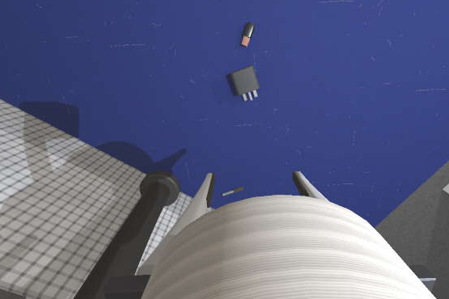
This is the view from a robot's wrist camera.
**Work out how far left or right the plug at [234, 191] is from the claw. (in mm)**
23 millimetres to the left

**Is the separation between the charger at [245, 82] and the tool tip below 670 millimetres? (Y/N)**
Y

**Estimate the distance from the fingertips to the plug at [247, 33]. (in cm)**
about 34.0 centimetres

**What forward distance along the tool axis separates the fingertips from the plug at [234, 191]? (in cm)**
about 33.1 centimetres

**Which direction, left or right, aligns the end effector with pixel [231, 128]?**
left

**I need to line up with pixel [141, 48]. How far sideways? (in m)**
0.190 metres to the left

